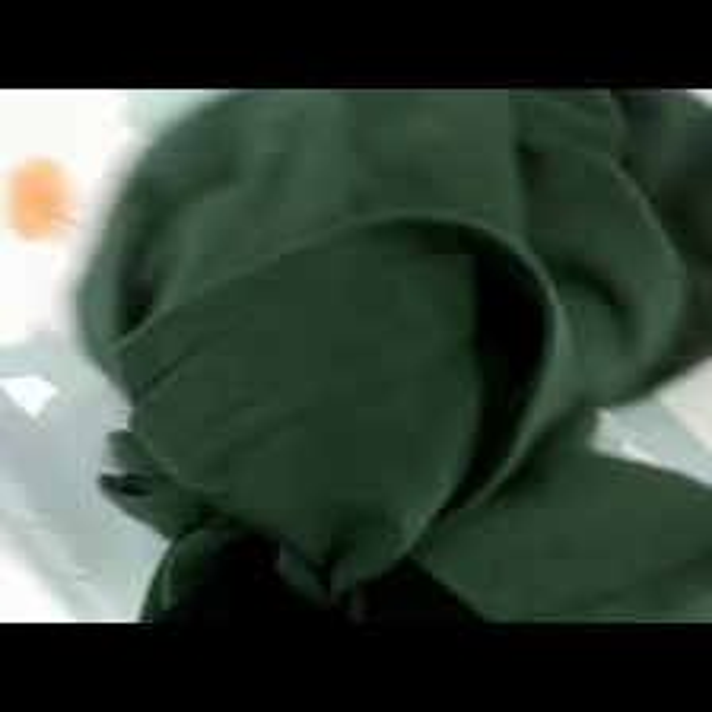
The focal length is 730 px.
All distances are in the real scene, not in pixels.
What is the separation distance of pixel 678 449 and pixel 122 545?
0.245 meters

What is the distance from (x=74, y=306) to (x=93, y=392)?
40 mm

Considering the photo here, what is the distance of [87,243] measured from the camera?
0.326m

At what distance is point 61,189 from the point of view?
1.071 feet

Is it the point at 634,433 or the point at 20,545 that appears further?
the point at 20,545

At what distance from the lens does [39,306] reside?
13.48 inches

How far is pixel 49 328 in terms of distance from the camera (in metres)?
0.343

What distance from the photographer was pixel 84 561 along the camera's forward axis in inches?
14.11

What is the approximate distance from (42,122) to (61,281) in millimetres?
69

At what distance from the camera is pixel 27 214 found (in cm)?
33.5

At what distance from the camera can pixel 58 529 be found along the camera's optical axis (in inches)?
14.17

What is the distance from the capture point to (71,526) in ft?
1.173

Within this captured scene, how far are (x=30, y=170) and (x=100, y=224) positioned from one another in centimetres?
4.3

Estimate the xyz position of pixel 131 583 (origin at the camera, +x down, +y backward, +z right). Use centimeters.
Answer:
(9.0, -35.2, -8.5)

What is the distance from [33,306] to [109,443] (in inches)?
2.91

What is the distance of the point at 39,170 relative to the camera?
12.92 inches

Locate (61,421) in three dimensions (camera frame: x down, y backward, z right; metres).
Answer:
(0.012, -0.349, -0.118)

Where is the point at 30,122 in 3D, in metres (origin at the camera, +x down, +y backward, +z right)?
(-0.122, -0.325, -0.124)
